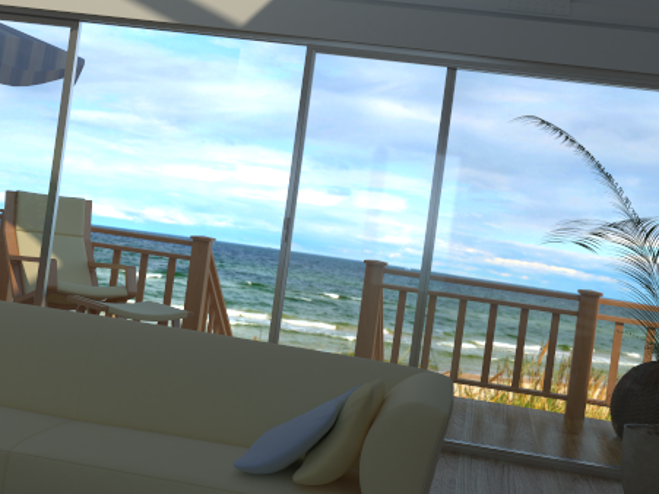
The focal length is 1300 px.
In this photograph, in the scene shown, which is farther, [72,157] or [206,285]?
[72,157]

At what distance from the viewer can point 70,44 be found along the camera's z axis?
6.95 meters

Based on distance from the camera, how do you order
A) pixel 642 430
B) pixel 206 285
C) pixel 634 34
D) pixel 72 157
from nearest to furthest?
pixel 642 430 < pixel 634 34 < pixel 206 285 < pixel 72 157

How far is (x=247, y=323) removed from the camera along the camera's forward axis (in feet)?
44.2

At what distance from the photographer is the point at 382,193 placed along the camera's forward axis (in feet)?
22.0

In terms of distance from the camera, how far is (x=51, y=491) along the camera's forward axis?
12.1 feet

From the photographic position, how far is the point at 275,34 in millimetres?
6727

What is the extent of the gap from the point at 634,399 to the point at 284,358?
109 inches

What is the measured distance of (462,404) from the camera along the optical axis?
668 cm

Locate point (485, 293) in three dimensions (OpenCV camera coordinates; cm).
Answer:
(78, 23, 666)

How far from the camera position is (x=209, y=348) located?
440 centimetres

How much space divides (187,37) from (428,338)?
740 cm

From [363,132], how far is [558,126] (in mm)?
984

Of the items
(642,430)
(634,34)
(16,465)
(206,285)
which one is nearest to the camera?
(16,465)

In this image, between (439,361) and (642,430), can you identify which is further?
(439,361)

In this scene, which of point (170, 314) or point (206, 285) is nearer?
point (170, 314)

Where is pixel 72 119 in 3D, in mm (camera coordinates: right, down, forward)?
(-2651, -1316, 13163)

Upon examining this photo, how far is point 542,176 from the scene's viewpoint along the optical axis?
6.61m

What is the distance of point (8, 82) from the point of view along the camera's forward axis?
701 centimetres

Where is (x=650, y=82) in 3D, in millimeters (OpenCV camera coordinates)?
(1585, -817, 6519)

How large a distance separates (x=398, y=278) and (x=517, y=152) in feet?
2.89

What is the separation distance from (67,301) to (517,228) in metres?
3.09

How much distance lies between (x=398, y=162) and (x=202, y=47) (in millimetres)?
7046
